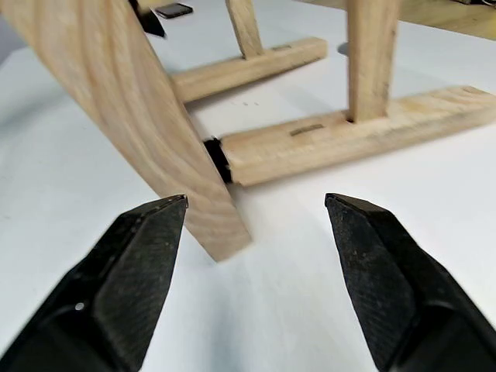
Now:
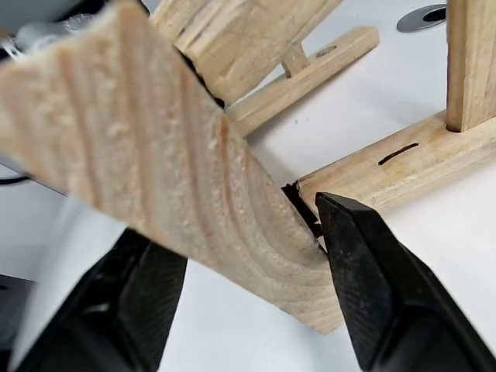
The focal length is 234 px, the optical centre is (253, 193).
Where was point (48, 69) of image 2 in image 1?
out of view
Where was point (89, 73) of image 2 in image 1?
out of view
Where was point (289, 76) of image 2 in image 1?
[244, 58]
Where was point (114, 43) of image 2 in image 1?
out of view
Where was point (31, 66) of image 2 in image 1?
out of view
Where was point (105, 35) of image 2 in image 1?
out of view
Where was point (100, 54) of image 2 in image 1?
out of view
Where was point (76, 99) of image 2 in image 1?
out of view
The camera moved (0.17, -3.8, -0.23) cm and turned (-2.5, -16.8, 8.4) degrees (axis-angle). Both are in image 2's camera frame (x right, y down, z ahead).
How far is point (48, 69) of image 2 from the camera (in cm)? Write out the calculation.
Match in image 1: out of view, so can't triangulate
Estimated depth ≈ 4.5 cm
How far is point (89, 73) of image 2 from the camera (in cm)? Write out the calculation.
Match in image 1: out of view, so can't triangulate
Estimated depth ≈ 4.9 cm
